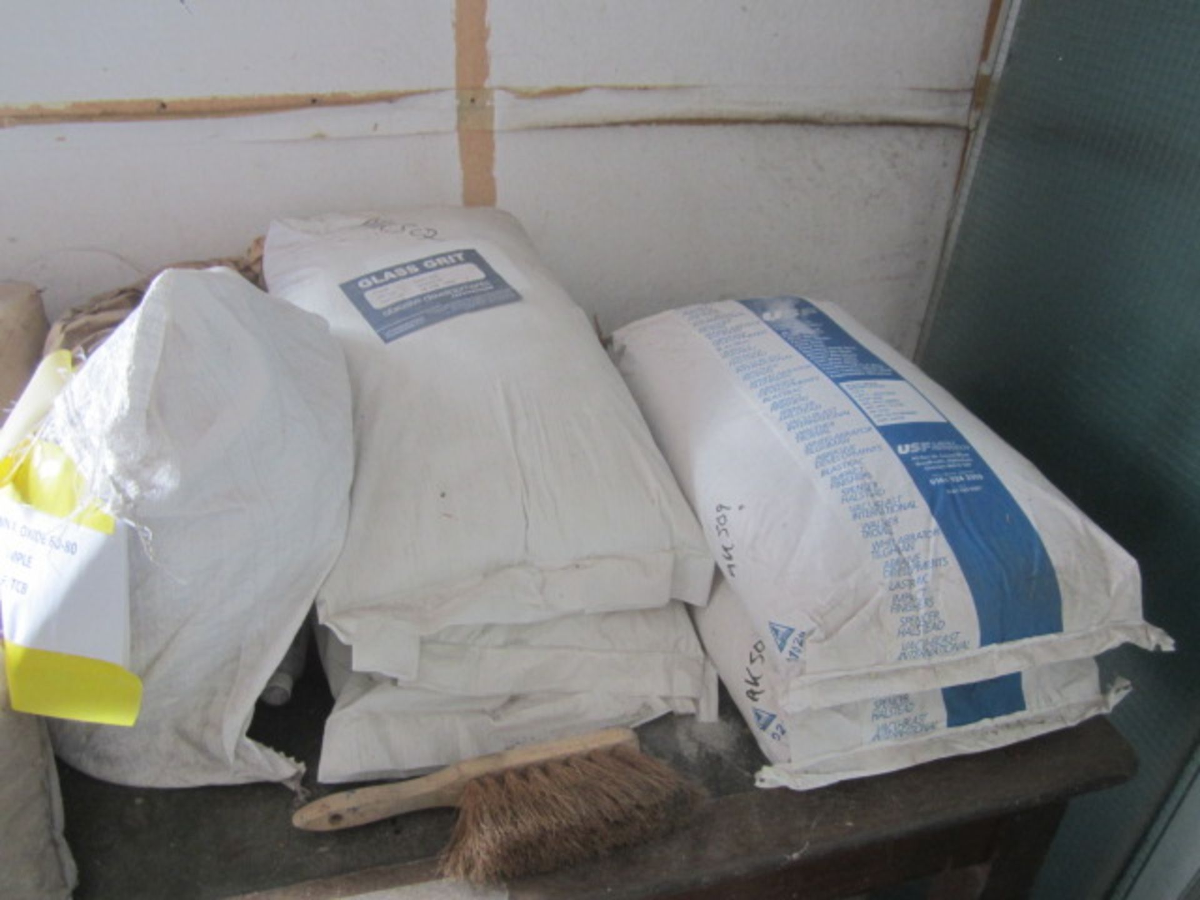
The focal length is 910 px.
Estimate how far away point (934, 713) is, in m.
0.72
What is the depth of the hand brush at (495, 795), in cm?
65.4
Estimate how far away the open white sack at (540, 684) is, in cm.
73.3
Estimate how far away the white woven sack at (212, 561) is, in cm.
62.6
